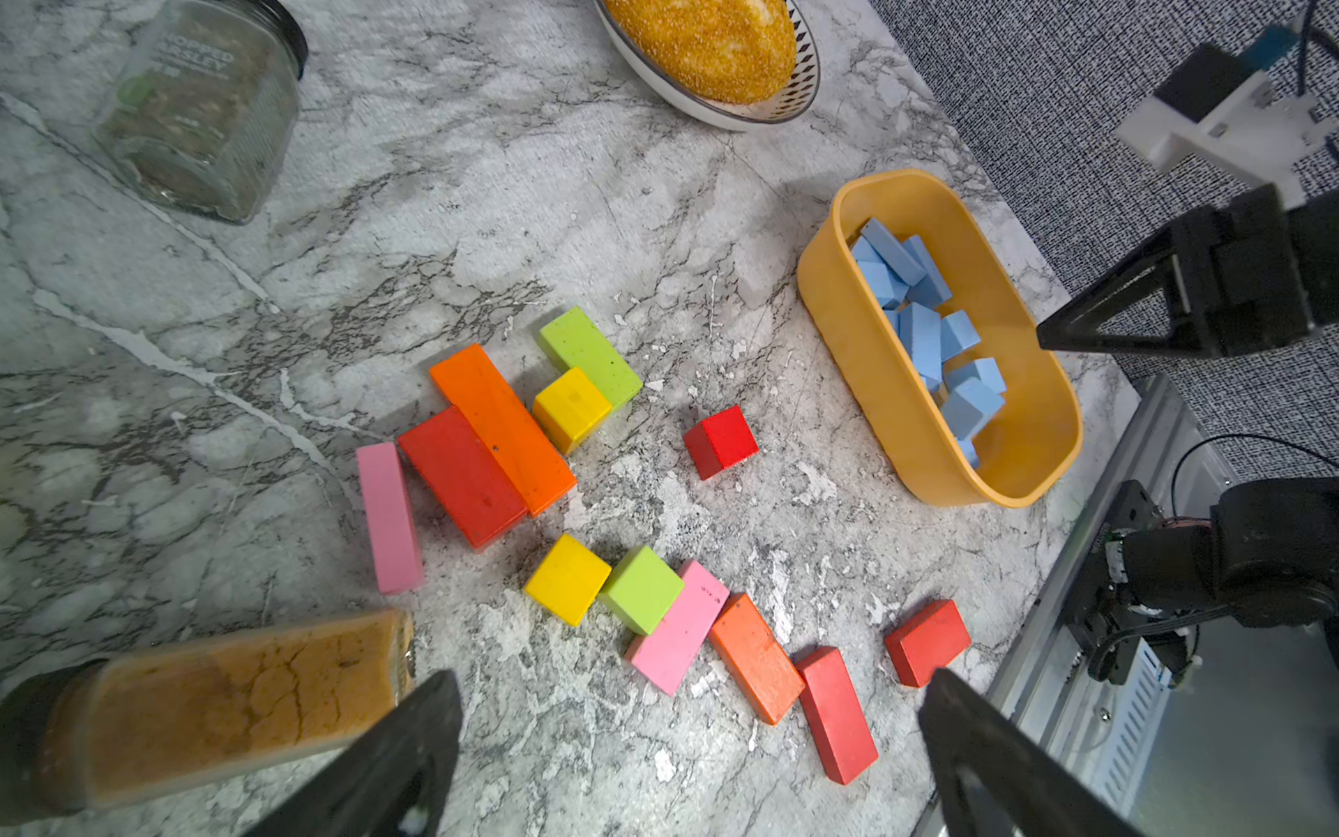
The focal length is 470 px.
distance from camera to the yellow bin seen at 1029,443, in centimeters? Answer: 36.9 cm
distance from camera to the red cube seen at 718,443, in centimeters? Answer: 26.6 cm
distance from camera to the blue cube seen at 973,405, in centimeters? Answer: 35.8 cm
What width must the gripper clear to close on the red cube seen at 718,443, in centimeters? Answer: 3.8 cm
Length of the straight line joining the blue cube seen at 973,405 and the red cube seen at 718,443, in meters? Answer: 0.223 m
